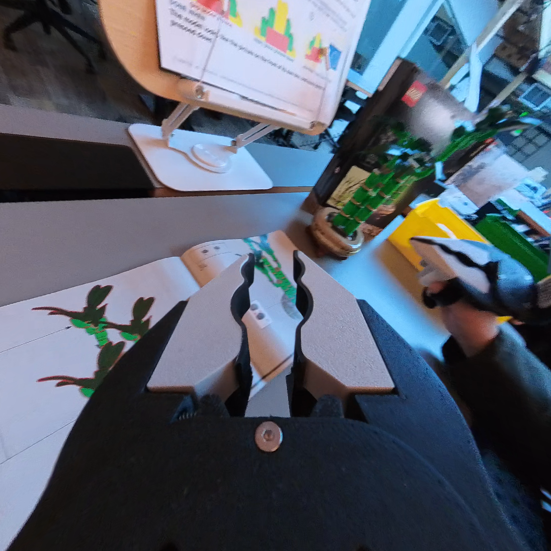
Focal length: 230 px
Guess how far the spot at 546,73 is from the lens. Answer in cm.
Its depth is about 467.5 centimetres.
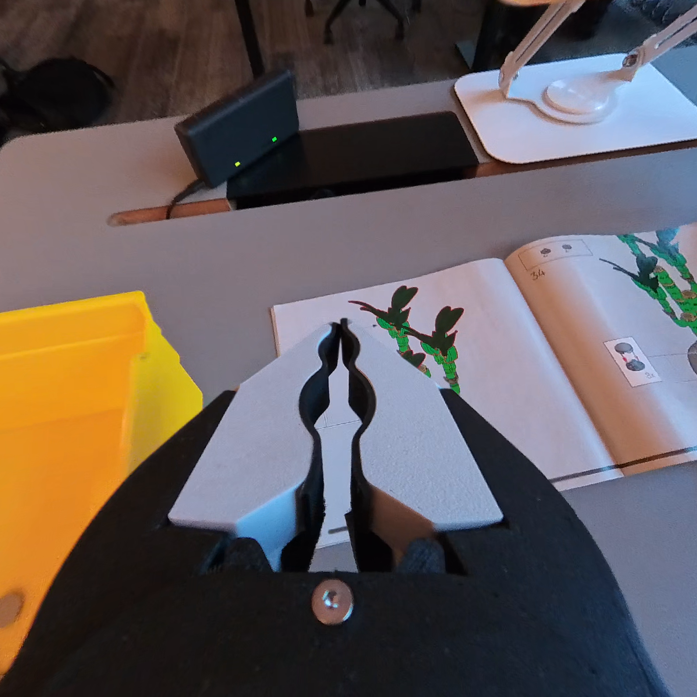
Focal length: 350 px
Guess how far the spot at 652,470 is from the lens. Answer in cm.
Its depth is about 21.5 centimetres.
